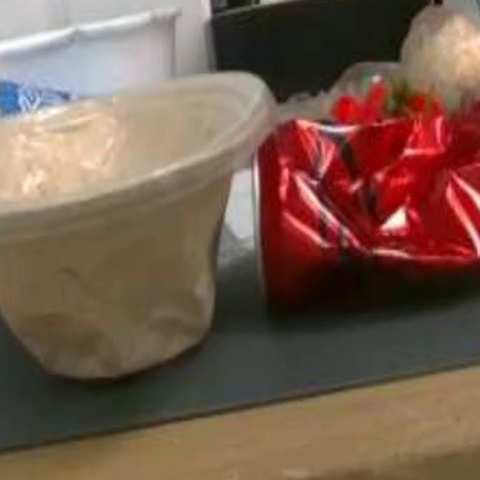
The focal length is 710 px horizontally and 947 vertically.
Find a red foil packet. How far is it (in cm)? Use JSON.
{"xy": [425, 195], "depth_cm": 27.1}
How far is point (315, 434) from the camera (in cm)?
20.7
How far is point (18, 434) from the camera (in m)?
0.233
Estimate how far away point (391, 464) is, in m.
0.191
